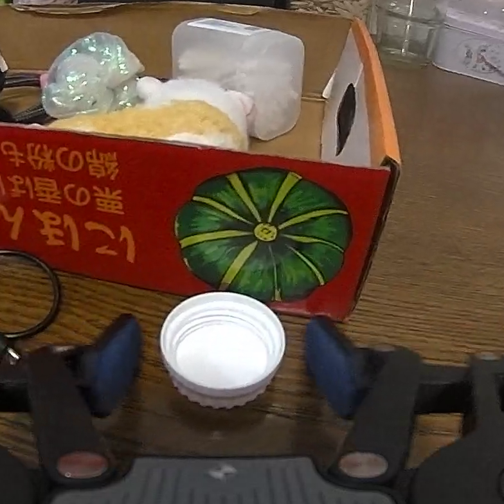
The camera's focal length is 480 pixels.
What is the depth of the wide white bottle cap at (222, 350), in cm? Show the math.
True size ≈ 3.4 cm
Opposite edges: (222, 292), (222, 407)
Size in pixels = 407 - 292 = 115 px
Depth = focal length * true size / size in pixels = 480 * 3.4 / 115 = 14.2 cm
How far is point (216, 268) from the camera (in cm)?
17.5
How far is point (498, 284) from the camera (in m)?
0.202
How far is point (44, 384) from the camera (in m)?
0.077
